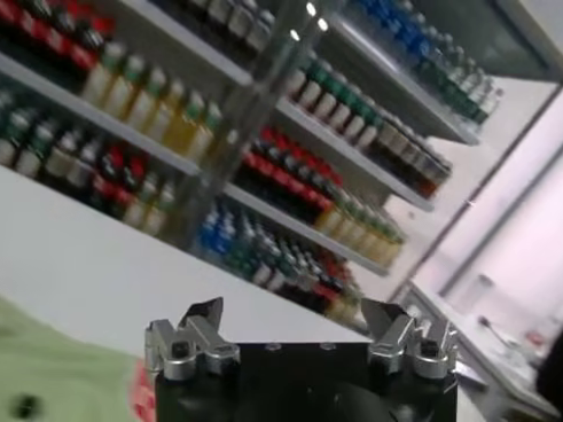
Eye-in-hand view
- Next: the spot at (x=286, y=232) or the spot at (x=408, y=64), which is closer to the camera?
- I'd say the spot at (x=408, y=64).
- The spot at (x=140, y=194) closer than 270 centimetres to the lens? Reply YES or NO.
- YES
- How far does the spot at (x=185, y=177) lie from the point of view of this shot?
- It's roughly 151 centimetres from the lens.
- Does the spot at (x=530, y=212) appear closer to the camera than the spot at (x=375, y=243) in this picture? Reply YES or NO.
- NO
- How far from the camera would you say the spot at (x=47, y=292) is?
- 33 centimetres or so.
